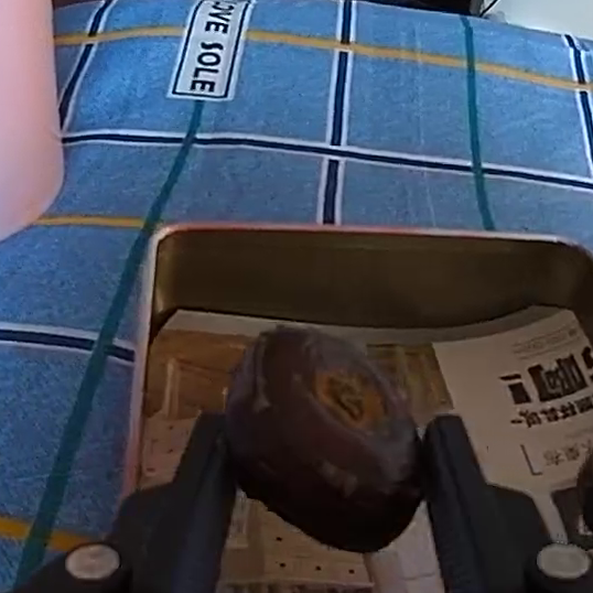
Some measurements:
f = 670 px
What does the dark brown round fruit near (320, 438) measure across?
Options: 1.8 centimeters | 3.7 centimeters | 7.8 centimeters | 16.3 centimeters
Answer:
3.7 centimeters
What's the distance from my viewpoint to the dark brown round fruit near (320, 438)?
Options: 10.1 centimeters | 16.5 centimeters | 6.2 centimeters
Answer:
10.1 centimeters
